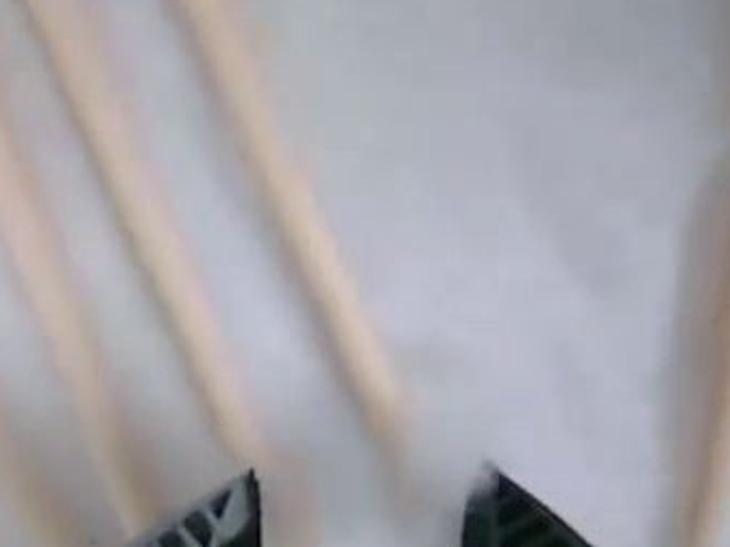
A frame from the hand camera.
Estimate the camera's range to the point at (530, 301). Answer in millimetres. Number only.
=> 126
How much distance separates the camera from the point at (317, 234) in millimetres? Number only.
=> 122
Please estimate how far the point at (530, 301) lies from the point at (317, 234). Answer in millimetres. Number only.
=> 29
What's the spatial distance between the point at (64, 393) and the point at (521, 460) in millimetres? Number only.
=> 62
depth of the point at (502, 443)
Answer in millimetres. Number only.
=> 133
